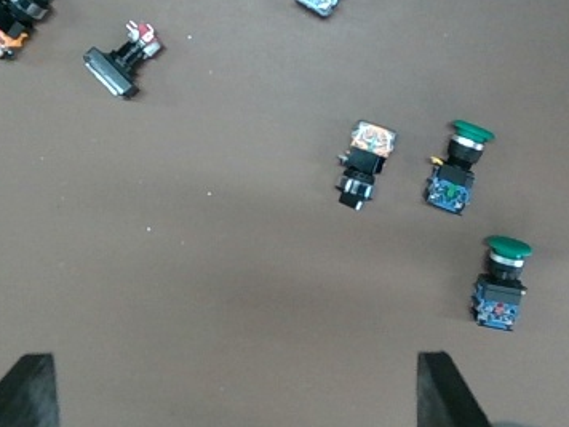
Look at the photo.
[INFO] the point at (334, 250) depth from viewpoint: 0.583 metres
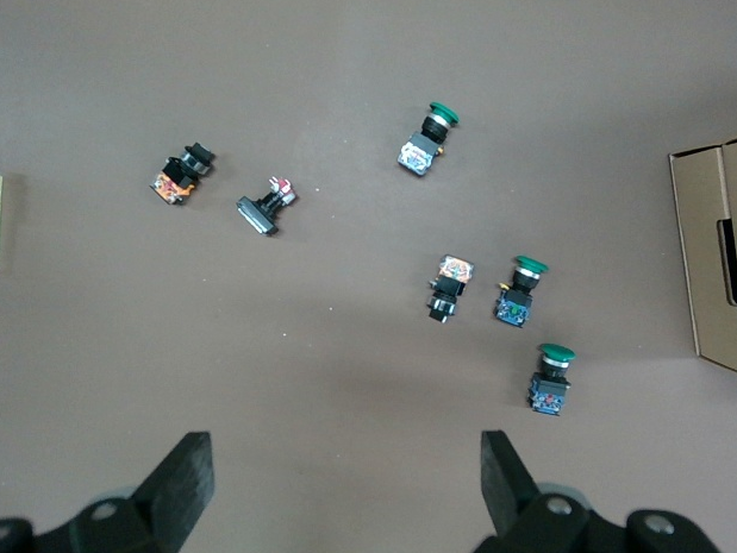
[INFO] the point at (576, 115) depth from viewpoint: 0.523 metres
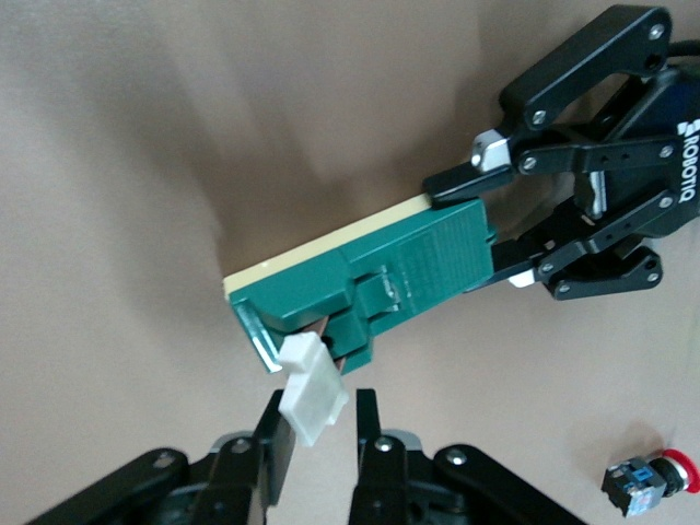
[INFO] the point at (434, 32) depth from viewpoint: 0.176 metres
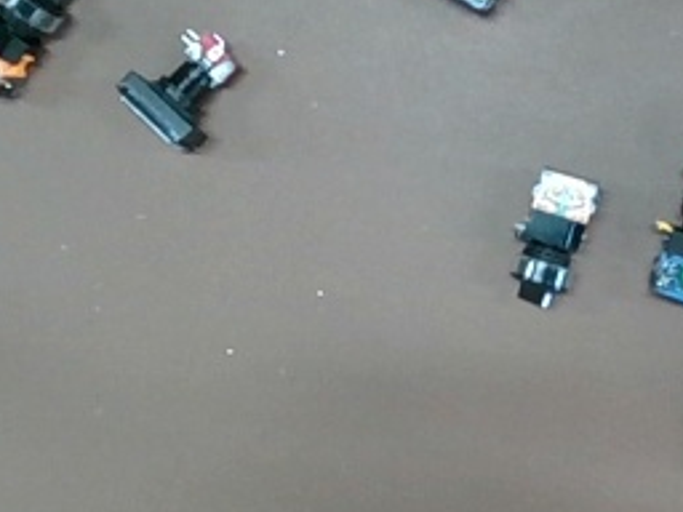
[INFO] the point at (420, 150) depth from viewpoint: 0.613 metres
